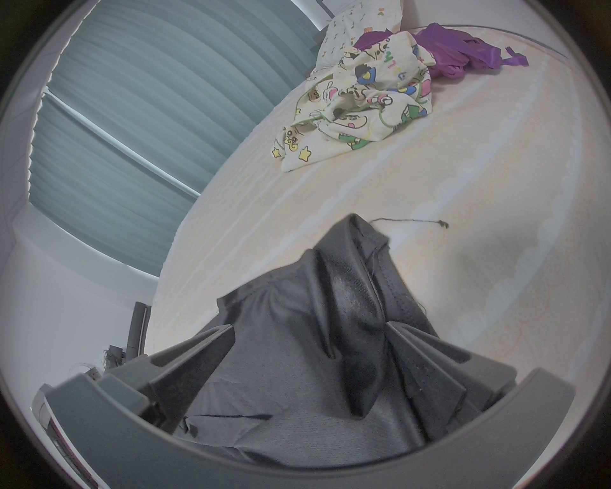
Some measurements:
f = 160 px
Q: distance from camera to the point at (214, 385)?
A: 14.0 centimetres
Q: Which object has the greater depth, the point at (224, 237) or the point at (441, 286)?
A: the point at (224, 237)
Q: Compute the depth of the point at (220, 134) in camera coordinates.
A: 112.8 centimetres
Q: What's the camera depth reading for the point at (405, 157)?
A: 13.3 centimetres
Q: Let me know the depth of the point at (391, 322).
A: 8.3 centimetres
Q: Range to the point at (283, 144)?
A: 26.2 centimetres
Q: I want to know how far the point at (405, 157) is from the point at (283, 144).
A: 20.8 centimetres
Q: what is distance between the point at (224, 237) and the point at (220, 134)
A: 131.8 centimetres
